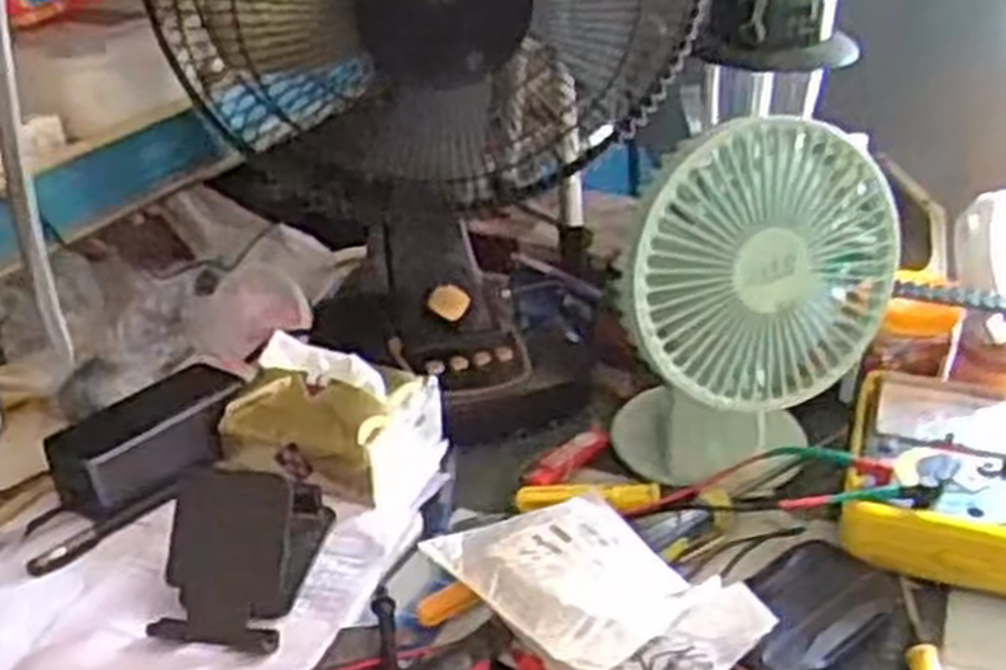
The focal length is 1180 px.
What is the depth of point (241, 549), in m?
0.623
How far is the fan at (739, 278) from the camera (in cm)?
73.9
